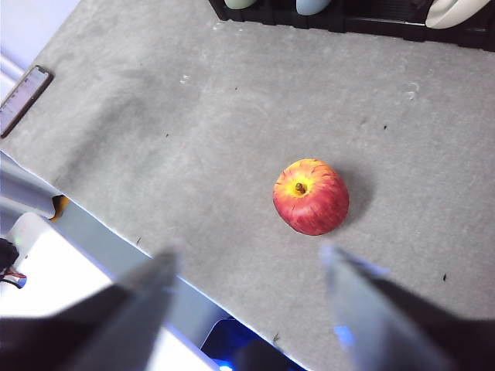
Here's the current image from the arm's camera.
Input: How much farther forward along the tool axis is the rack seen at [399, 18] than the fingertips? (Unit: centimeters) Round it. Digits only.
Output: 34
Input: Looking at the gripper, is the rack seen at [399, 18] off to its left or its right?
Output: right
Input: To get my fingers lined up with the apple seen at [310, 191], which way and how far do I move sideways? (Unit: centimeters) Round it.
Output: right: 5
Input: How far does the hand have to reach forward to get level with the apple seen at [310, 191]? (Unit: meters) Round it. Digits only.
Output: 0.18
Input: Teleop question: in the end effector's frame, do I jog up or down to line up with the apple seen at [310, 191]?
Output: down
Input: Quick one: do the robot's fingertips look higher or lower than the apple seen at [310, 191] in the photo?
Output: lower
